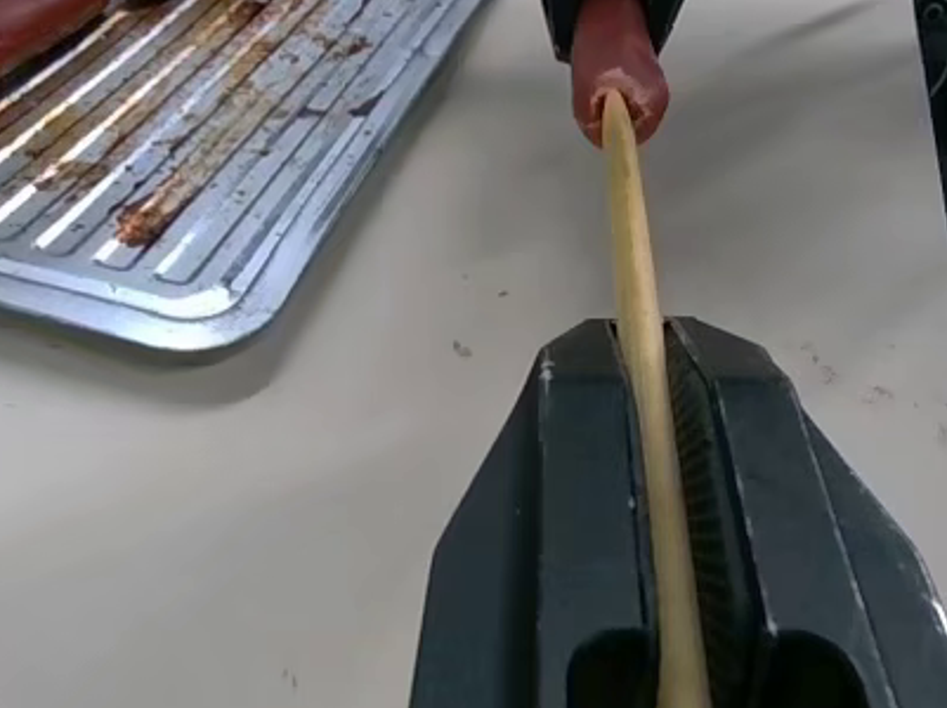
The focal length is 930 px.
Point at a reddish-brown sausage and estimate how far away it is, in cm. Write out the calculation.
Pixel: (612, 55)
Endpoints: (573, 40), (648, 33)
Size in the image = √((648 - 573)² + (40 - 33)²) = 75 px
True size ≈ 1.5 cm
Depth = focal length × true size / size in the image = 930 × 1.5 / 75 = 18.6 cm
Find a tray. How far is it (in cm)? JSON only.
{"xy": [140, 194], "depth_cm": 19.7}
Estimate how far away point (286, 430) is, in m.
0.161
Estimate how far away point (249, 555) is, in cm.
14.3
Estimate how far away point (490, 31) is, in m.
0.281
